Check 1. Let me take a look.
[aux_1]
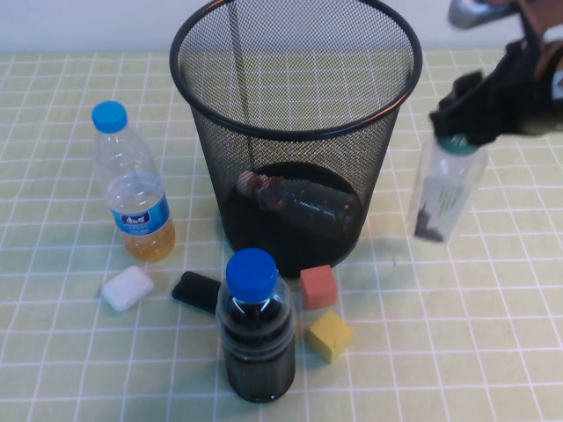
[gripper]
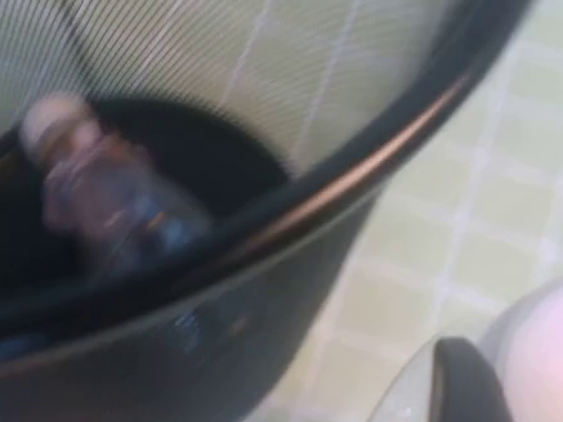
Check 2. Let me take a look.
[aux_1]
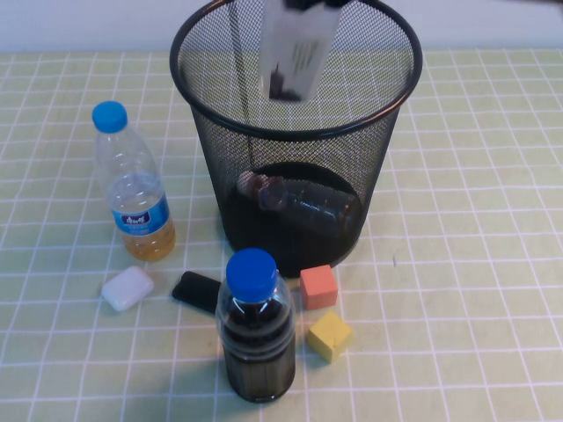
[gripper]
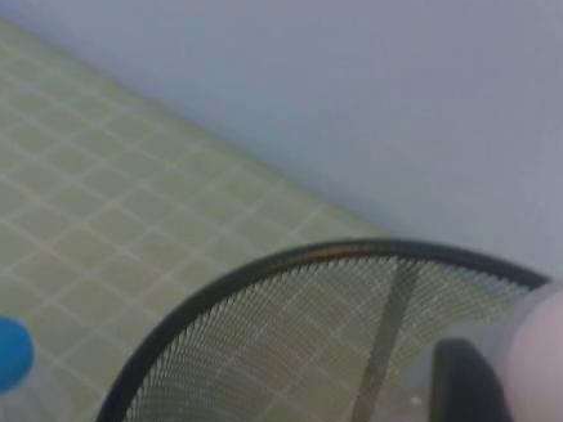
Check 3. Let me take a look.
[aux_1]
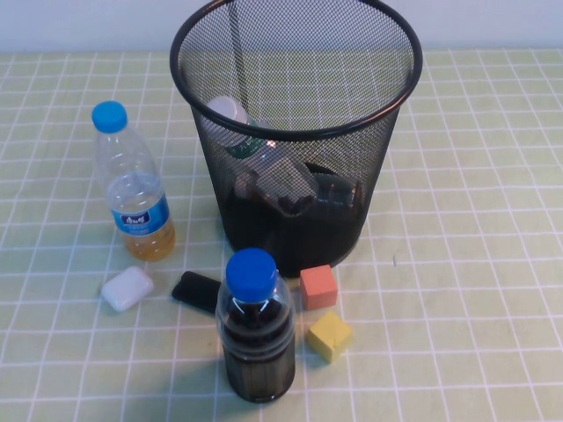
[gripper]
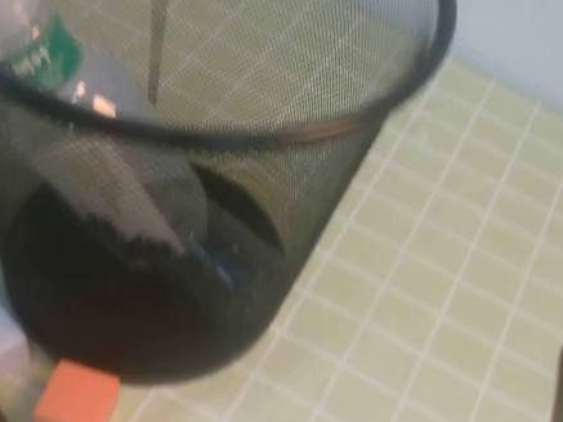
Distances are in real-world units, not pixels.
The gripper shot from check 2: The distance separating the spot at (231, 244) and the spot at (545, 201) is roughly eleven inches.
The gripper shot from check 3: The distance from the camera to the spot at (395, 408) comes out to twenty-one inches.
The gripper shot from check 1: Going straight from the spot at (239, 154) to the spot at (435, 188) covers four inches.
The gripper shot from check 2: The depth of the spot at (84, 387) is twenty-three inches.
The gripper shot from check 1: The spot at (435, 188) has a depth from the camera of seventeen inches.
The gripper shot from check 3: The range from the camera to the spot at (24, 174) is fourteen inches.
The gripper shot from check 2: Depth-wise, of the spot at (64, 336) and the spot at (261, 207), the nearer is the spot at (64, 336).
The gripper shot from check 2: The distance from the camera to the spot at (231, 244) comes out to twenty-eight inches.
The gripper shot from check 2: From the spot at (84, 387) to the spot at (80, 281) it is four inches.
